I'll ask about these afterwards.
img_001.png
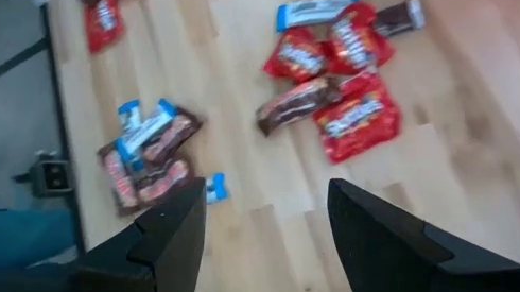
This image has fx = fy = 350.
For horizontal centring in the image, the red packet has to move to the left.
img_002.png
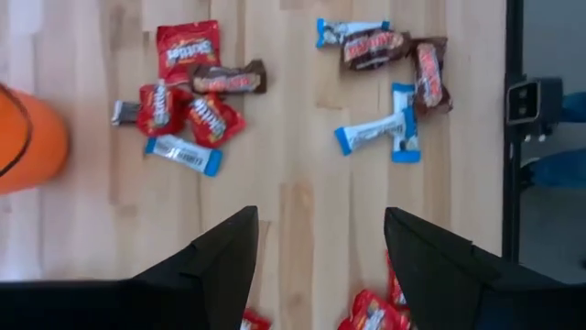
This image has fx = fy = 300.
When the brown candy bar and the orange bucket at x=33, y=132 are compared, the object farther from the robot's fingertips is the orange bucket.
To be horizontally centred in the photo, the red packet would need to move right.
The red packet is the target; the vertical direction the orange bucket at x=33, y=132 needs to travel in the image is up.
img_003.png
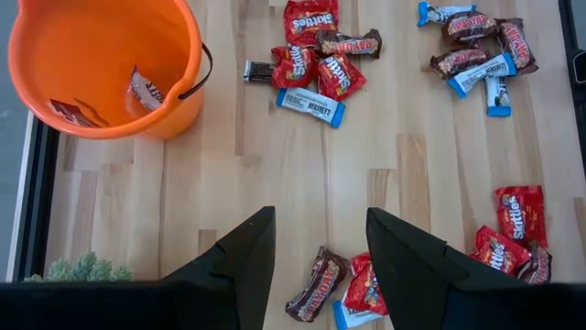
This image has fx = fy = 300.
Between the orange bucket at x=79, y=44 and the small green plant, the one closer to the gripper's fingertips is the small green plant.
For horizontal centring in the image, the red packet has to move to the left.
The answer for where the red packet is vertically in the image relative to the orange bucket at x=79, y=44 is down.
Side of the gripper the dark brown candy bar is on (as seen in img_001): right
